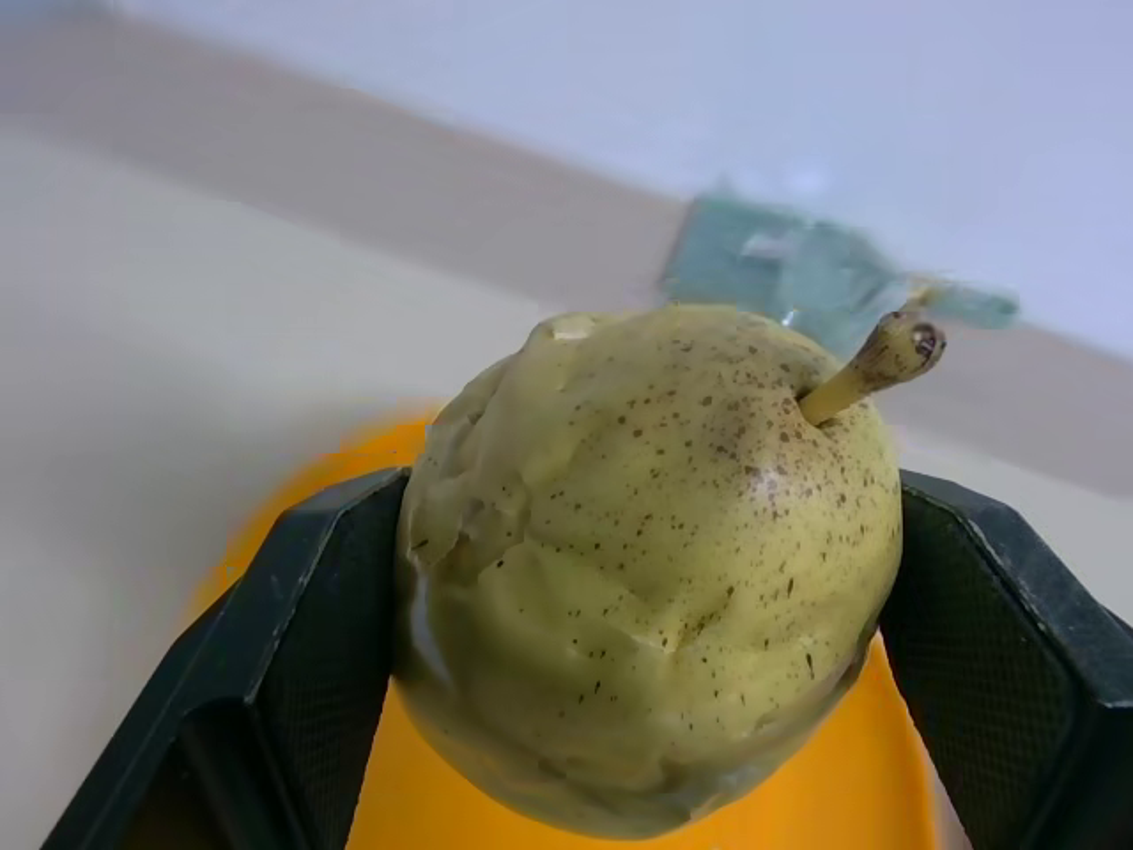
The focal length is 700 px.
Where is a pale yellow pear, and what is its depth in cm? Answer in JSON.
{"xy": [645, 558], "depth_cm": 6.5}
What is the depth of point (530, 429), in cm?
7.2
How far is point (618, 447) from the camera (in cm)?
6.8
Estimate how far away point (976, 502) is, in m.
0.08
